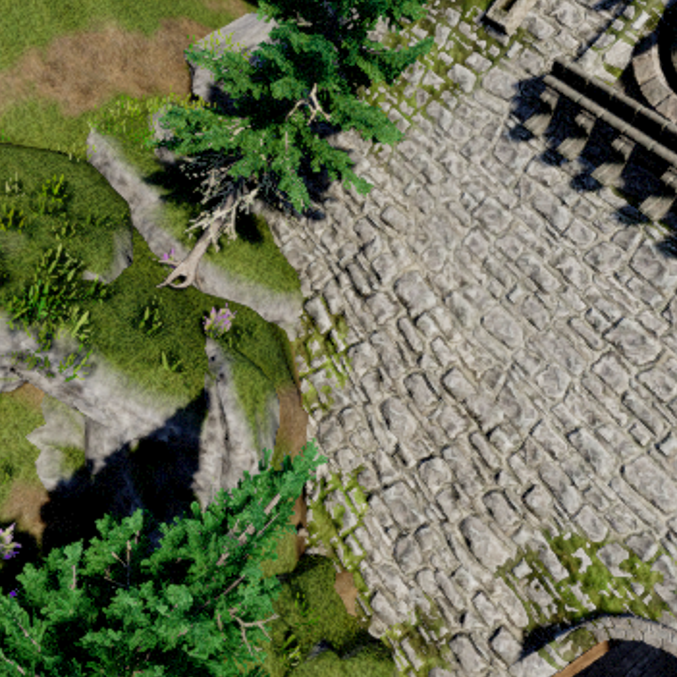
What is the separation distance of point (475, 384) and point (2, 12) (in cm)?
1453

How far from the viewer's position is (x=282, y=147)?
450 inches

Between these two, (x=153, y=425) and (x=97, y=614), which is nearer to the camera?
(x=97, y=614)

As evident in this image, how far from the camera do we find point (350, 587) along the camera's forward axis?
533 inches

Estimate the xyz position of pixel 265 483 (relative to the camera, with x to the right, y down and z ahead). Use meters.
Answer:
(-0.66, 1.20, 5.54)

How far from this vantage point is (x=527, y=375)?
39.8ft

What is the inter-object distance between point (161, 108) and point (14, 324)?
8.58m

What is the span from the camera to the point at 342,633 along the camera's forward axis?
42.7 ft

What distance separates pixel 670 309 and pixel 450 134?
5.60m

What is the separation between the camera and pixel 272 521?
18.3ft

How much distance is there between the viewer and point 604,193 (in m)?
11.2

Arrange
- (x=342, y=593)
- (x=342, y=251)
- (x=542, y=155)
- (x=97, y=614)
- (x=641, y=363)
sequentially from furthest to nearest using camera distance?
1. (x=342, y=251)
2. (x=342, y=593)
3. (x=542, y=155)
4. (x=641, y=363)
5. (x=97, y=614)

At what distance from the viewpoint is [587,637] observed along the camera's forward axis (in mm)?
11362

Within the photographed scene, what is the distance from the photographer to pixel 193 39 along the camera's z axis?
17.7 meters

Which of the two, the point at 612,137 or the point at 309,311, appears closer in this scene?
the point at 612,137

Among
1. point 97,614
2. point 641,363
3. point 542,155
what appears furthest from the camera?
point 542,155

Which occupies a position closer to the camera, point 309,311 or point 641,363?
point 641,363

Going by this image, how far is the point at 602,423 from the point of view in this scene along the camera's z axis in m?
11.3

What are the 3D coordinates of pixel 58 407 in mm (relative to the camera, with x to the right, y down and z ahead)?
(-5173, 1215, 11228)

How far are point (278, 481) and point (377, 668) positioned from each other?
29.1 ft

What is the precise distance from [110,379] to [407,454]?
20.2 ft

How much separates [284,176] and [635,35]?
21.9ft

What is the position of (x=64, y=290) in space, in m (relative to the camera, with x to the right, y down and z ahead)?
(-5.09, -0.93, 11.00)
